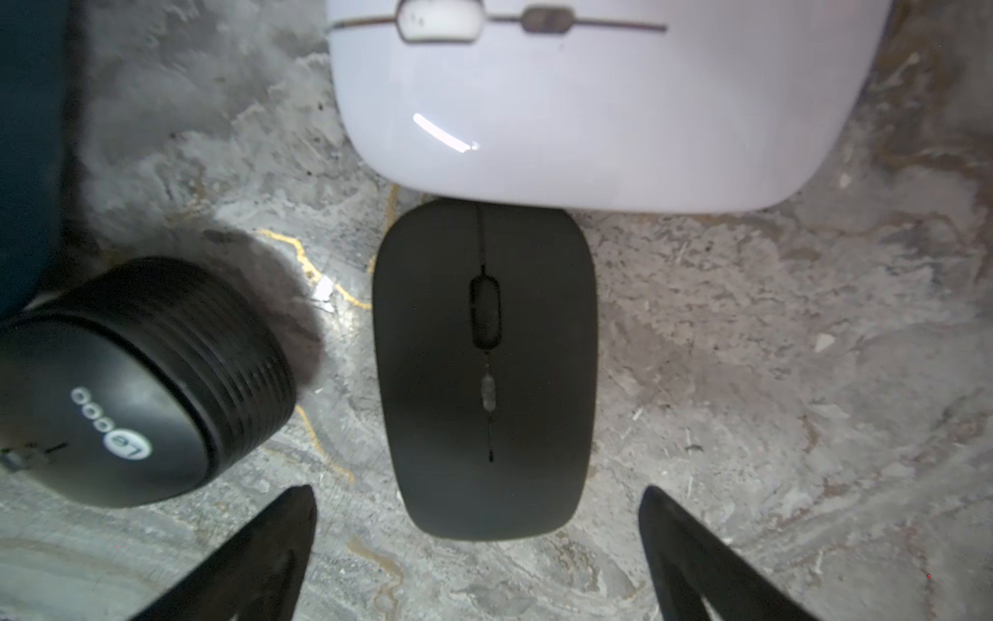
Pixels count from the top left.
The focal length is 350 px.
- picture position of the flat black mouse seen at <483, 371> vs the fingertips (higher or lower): higher
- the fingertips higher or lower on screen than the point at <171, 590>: higher
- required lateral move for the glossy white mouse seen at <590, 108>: right
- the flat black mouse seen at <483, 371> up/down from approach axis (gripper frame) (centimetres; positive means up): 3
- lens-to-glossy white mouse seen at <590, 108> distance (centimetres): 7
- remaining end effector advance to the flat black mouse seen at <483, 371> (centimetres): 1
